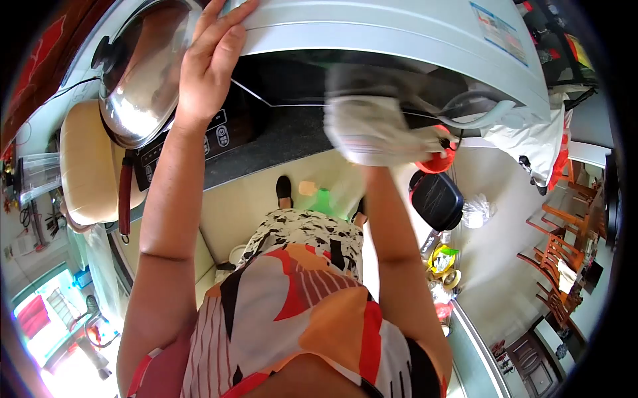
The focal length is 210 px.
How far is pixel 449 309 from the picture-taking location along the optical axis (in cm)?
122.6

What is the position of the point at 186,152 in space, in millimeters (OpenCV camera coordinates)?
(-125, -49, 180)

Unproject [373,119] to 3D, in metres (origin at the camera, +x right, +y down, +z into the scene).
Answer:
(0.095, -0.118, 0.268)

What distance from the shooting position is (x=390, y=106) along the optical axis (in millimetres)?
263

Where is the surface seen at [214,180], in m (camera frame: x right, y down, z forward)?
(-0.221, -0.048, 0.449)

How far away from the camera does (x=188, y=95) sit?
0.146m

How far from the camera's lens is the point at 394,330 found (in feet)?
0.605

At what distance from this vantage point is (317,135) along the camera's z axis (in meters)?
0.398

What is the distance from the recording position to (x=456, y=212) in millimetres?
1095

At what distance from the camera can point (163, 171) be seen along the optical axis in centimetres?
18.2

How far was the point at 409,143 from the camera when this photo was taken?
345mm

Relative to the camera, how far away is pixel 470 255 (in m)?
1.145
